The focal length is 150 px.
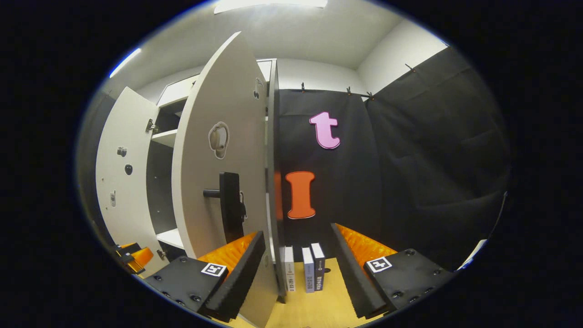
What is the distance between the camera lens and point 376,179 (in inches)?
34.10

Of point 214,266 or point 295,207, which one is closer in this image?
point 214,266

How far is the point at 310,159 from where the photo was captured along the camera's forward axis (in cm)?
84.5

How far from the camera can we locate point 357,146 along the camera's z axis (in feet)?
2.888

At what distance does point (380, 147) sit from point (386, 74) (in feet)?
4.036

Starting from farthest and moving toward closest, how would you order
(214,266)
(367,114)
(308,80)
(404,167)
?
(308,80) → (367,114) → (404,167) → (214,266)

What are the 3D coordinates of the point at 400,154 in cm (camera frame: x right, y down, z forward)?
(69.2, -9.7, 74.3)

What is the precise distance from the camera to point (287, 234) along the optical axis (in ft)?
2.607

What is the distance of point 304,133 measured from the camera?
862mm

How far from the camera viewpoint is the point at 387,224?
797 millimetres

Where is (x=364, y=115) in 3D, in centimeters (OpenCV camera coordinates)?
(52.9, -43.3, 91.3)

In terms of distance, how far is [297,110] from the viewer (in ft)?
2.922

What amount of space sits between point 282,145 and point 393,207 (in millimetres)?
873

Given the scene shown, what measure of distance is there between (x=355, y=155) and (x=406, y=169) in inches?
14.12

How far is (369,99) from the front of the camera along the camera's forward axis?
3.029 ft

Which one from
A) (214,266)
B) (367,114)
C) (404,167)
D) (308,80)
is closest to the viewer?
(214,266)

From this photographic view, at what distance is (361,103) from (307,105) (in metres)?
0.435

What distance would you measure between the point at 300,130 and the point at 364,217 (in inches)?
30.37

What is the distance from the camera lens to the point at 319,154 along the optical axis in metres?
0.853

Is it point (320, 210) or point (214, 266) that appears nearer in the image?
point (214, 266)

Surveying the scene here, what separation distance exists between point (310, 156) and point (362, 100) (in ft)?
2.310

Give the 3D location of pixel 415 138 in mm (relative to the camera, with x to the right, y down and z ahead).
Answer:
(731, -195, 623)
